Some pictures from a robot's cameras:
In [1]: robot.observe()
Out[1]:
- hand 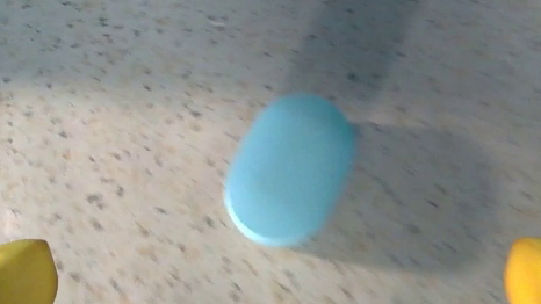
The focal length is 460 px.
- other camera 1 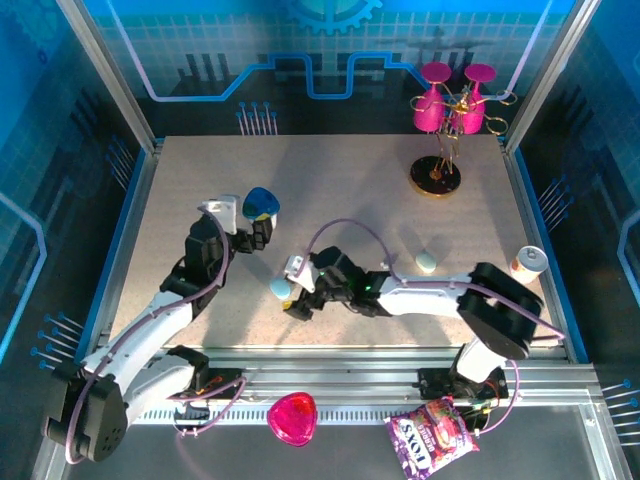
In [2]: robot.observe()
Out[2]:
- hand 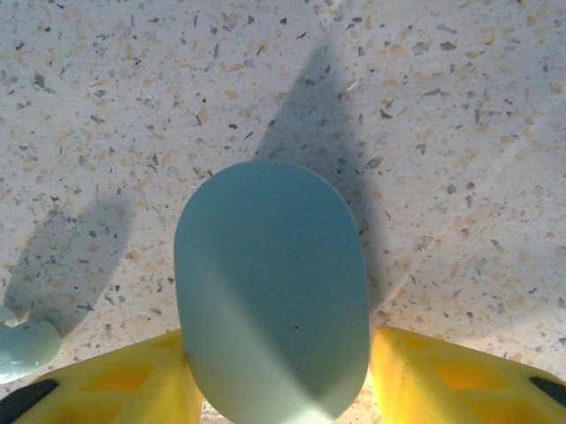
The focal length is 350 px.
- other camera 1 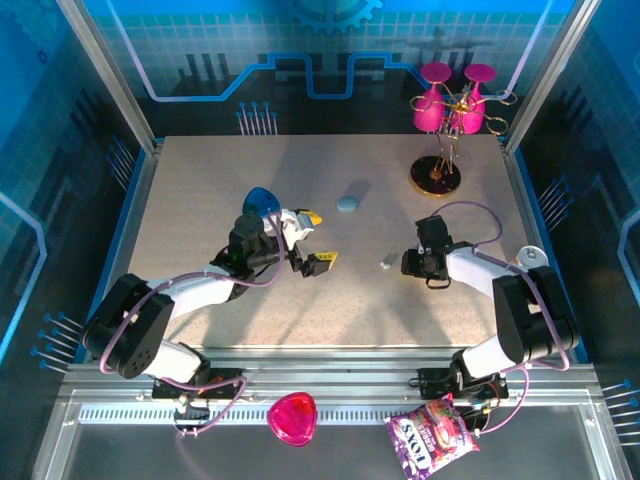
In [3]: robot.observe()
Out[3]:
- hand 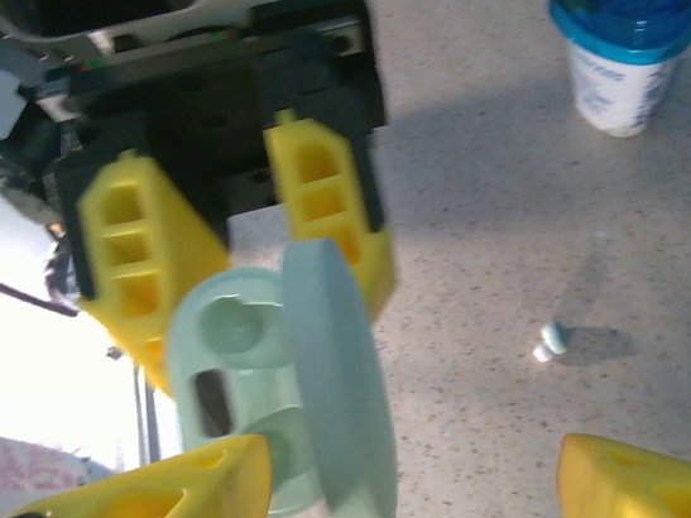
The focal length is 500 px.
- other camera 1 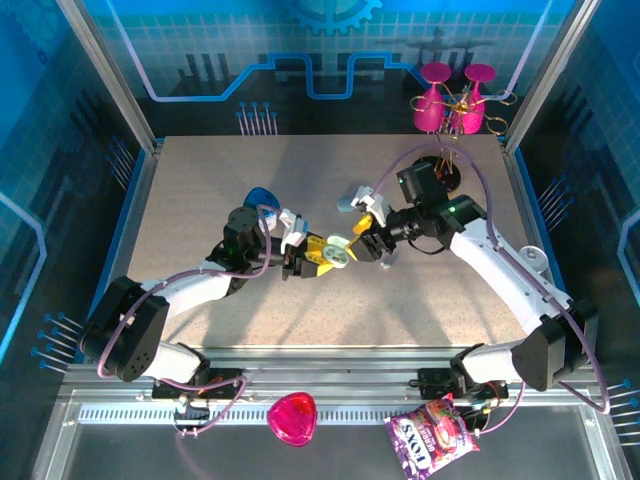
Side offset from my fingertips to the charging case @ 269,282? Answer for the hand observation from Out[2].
The sideways correction needed to align the end effector with the charging case @ 269,282 is 0.004 m to the left.
